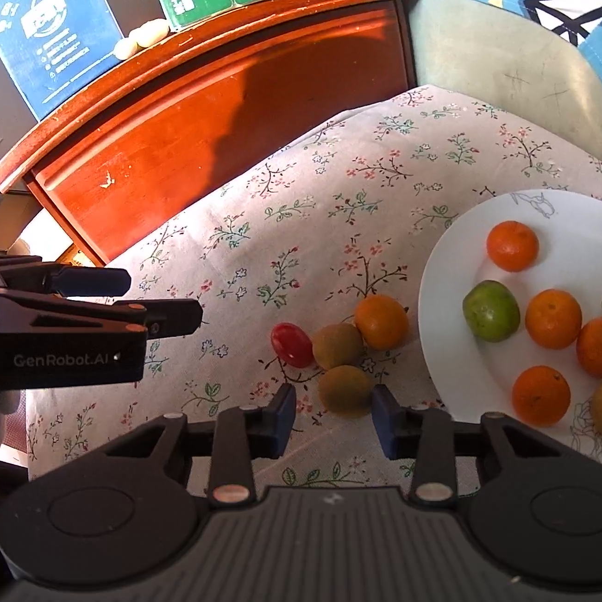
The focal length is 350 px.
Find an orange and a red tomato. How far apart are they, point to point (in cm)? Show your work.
Orange: at (554, 312), depth: about 14.7 cm
Red tomato: at (291, 343), depth: about 19.1 cm
Offset in the image plane: about 13.5 cm
Depth offset = 19.1 - 14.7 = 4.4 cm
Straight-line distance = sqrt(offset in the image plane^2 + depth offset^2) = sqrt(13.5^2 + 4.4^2) = 14.2 cm
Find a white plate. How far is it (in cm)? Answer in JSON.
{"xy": [592, 245], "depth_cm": 18.2}
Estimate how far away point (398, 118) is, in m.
0.322
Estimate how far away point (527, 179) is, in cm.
23.3
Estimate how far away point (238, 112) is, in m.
0.294
